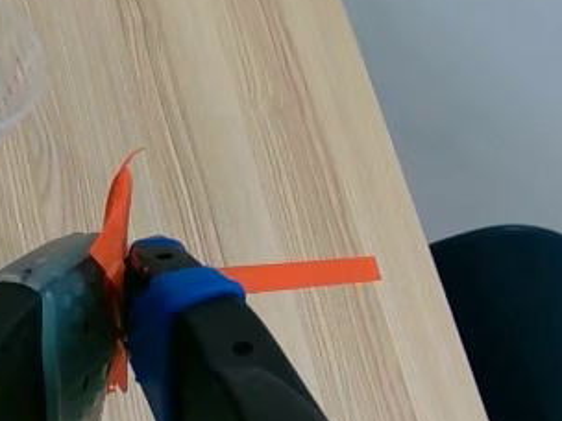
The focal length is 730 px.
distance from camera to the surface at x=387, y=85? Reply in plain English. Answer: It's 115.8 centimeters away.
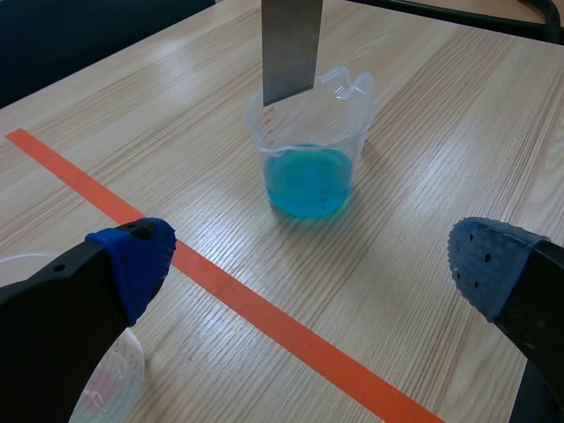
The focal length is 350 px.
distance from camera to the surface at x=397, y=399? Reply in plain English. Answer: It's 19.8 centimeters away.
